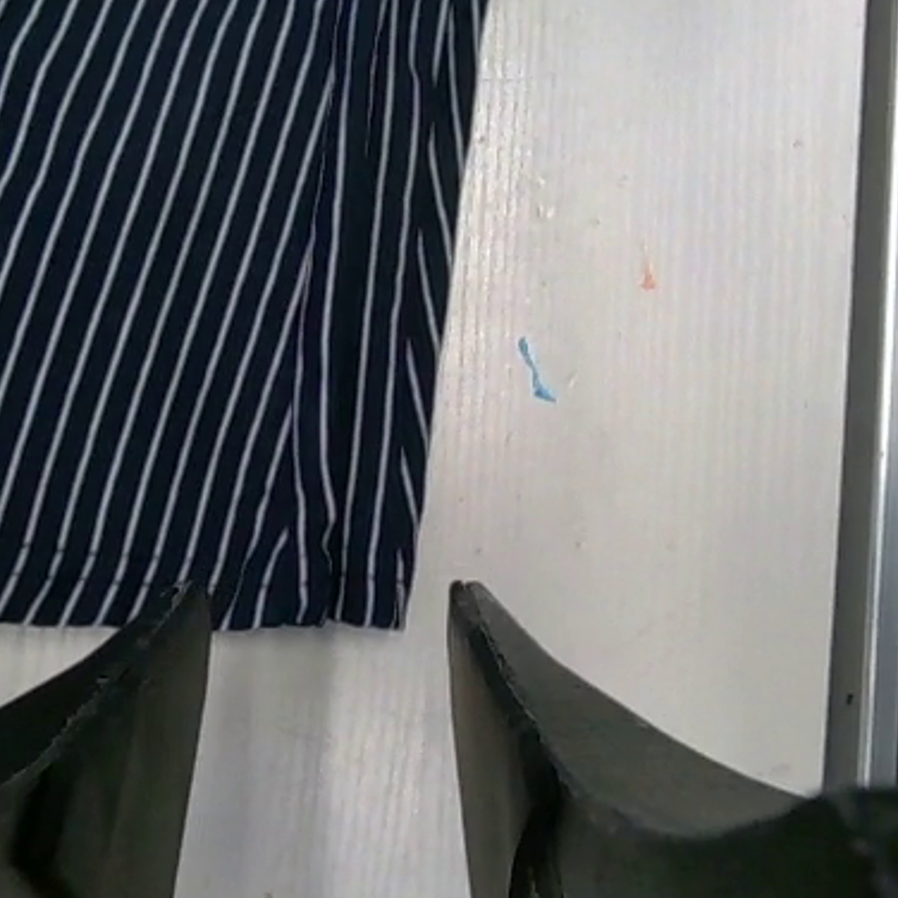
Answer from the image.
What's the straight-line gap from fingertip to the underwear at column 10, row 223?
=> 10.8 cm
